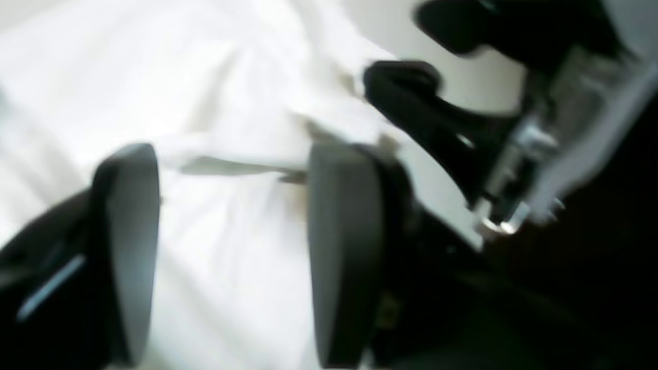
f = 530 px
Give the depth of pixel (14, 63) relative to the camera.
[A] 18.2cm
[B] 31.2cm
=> A
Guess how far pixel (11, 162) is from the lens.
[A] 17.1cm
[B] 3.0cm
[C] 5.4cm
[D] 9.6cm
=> A
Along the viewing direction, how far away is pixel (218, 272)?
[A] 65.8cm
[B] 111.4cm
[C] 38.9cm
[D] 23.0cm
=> D
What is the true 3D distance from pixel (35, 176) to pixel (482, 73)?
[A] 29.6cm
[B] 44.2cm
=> B
